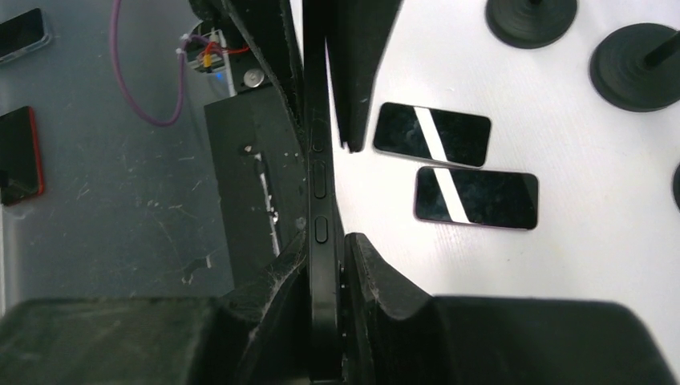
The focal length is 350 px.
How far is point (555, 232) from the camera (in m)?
0.416
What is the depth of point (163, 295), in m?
0.488
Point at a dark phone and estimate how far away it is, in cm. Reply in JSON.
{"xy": [22, 184], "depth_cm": 54.6}
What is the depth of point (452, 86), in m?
0.466
